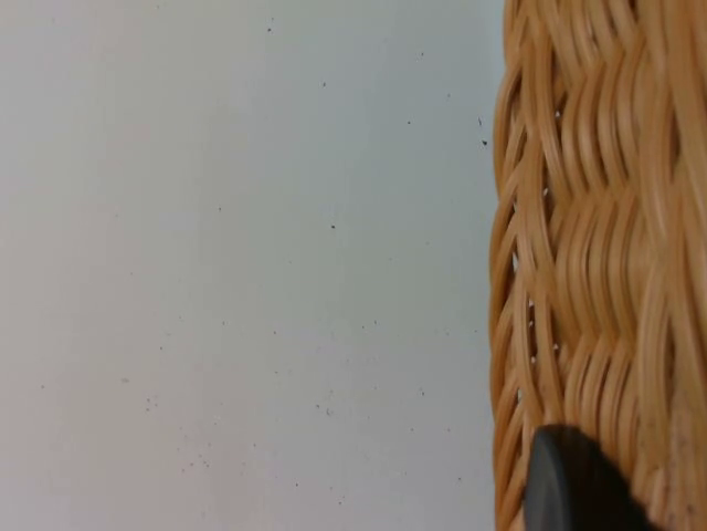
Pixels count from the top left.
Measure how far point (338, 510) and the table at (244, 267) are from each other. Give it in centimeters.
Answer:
11.4
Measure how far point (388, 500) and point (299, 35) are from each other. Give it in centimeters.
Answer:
21.5
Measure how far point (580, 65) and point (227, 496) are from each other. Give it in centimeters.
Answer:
22.4
